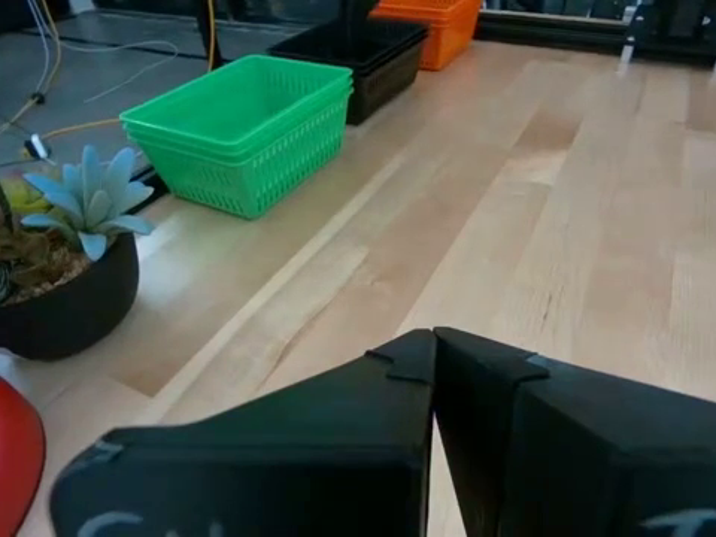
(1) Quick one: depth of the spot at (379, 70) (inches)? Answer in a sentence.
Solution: The z-distance from the camera to the spot at (379, 70) is 18.6 in.
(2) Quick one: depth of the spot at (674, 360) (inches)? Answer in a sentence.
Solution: The z-distance from the camera to the spot at (674, 360) is 9.7 in.
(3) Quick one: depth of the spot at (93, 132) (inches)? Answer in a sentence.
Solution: The z-distance from the camera to the spot at (93, 132) is 87.9 in.
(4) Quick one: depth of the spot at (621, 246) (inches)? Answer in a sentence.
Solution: The z-distance from the camera to the spot at (621, 246) is 12.8 in.
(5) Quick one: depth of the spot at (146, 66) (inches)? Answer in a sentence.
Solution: The z-distance from the camera to the spot at (146, 66) is 112.6 in.
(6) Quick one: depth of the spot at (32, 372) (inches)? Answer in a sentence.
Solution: The z-distance from the camera to the spot at (32, 372) is 10.8 in.
